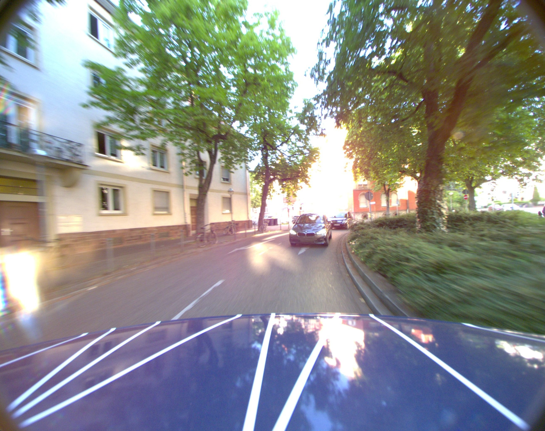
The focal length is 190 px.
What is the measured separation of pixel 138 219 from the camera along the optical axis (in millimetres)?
11561

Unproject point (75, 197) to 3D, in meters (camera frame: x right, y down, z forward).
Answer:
(-9.11, -0.93, 8.81)

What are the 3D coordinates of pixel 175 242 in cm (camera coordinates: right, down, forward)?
(-645, 165, 1263)

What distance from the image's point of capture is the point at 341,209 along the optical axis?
115 ft

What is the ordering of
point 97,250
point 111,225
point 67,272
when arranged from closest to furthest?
point 67,272 < point 97,250 < point 111,225

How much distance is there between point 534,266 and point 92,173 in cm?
1480

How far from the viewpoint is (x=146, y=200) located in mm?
12117

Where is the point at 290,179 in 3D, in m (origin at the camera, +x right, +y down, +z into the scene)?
(1.73, -3.89, 19.58)

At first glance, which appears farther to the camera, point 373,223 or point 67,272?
point 373,223

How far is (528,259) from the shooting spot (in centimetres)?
291

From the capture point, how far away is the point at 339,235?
13729 millimetres

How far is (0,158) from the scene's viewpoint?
6.30m

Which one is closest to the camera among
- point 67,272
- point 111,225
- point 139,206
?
point 67,272

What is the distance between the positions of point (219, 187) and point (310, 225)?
455 inches

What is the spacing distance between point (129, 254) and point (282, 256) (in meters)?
7.35

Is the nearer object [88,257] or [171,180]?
[88,257]

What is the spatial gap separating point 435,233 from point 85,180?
14.9 metres

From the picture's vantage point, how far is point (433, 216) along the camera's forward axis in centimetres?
628

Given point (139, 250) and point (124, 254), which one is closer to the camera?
point (124, 254)

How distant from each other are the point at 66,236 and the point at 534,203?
317ft

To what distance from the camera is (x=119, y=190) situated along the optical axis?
10845 mm

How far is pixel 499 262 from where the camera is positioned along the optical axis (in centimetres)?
316

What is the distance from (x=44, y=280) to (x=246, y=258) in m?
5.87
